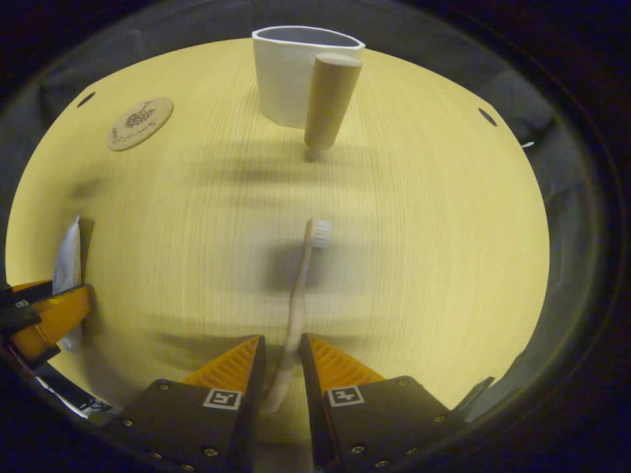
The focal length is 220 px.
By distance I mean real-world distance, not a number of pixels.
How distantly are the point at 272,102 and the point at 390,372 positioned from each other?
278 mm

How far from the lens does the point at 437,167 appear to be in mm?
186

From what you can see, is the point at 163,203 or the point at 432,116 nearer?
the point at 163,203

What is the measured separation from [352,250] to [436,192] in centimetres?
11.3

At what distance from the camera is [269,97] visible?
0.131m

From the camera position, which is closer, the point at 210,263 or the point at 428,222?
the point at 210,263

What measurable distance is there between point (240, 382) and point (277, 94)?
206 millimetres

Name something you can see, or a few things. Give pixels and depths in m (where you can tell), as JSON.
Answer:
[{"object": "toothbrush", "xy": [298, 303], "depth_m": 0.138}, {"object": "cup", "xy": [290, 75]}]

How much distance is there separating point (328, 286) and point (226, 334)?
0.085 metres

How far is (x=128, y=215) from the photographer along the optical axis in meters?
0.126

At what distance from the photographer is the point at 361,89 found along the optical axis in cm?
19.1

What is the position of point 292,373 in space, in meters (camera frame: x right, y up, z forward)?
(-0.012, -0.116, 0.127)

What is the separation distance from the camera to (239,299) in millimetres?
134

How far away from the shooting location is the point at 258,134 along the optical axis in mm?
158

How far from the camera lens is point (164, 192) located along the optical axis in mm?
136

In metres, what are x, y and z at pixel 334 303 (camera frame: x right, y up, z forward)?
(0.015, -0.055, 0.145)

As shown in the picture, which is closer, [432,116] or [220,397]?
[220,397]

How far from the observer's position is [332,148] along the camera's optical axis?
0.168 m
